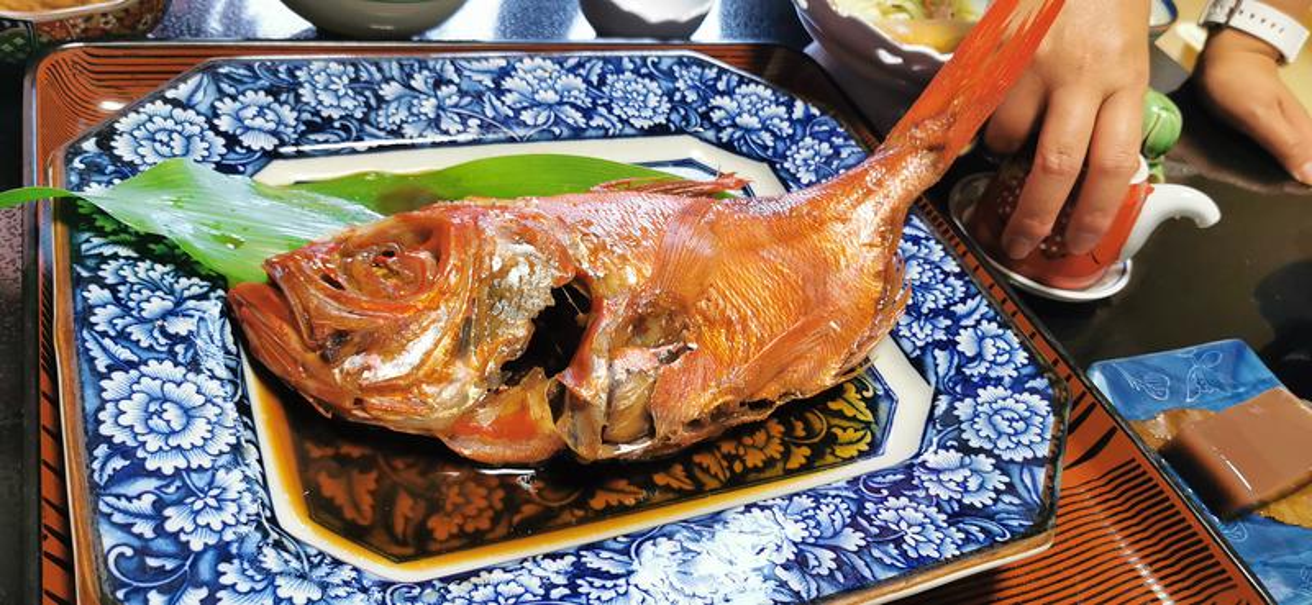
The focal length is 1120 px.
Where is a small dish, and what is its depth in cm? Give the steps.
Location: (1027, 284)
Opposite edges: (948, 197), (1107, 297)
Span in the image = sqrt((1107 - 948)**2 + (297 - 197)**2) = 188 px
Real span ~ 8.0 cm
Depth = focal length * real span / span in the image = 1120 * 8.0 / 188 = 47.7 cm
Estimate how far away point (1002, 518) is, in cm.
33.1
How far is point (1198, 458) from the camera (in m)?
0.391
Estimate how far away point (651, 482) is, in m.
0.330
